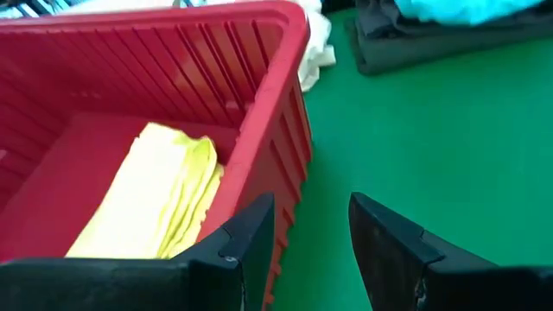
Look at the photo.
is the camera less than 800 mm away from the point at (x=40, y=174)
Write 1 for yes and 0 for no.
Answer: 1
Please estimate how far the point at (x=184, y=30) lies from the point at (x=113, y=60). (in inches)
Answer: 6.0 in.
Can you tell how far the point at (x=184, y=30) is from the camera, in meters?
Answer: 0.305 m.
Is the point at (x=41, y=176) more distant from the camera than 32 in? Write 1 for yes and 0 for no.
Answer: 0
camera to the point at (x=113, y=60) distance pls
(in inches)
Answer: 15.2 in.
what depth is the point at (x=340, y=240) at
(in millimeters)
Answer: 335 mm.
